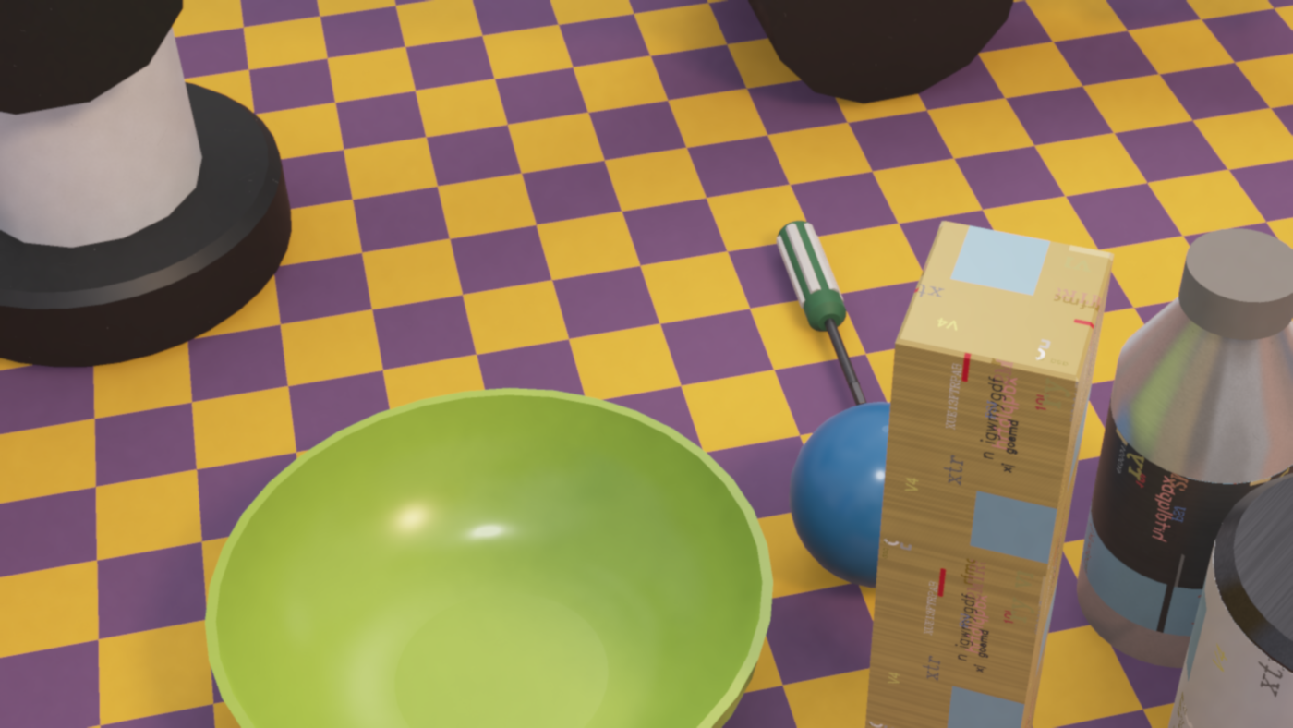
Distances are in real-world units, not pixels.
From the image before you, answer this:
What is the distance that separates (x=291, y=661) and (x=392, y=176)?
0.253 meters

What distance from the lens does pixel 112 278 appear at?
0.675 m

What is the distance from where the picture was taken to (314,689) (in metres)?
0.573

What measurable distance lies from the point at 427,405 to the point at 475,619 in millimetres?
68

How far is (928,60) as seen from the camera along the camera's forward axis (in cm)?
78.5

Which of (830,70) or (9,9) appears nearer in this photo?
(9,9)

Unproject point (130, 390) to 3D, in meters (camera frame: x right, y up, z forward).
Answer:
(-0.180, -0.009, 0.685)

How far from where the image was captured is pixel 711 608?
58.2cm

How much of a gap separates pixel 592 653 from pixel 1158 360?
0.187 metres

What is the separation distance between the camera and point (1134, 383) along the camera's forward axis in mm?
534

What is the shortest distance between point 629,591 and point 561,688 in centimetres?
4.0

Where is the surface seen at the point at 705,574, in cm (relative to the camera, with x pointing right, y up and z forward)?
(1.8, -6.3, 58.9)

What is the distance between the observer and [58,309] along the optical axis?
2.201 ft

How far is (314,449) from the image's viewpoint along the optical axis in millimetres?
597

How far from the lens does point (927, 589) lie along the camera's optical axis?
0.459 meters

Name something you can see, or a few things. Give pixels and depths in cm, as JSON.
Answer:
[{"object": "bottle", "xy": [1189, 441], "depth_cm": 52.3}]

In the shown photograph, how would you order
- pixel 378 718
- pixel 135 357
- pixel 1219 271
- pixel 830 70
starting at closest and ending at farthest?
1. pixel 1219 271
2. pixel 378 718
3. pixel 135 357
4. pixel 830 70

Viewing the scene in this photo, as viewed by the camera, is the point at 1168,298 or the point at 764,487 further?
the point at 1168,298
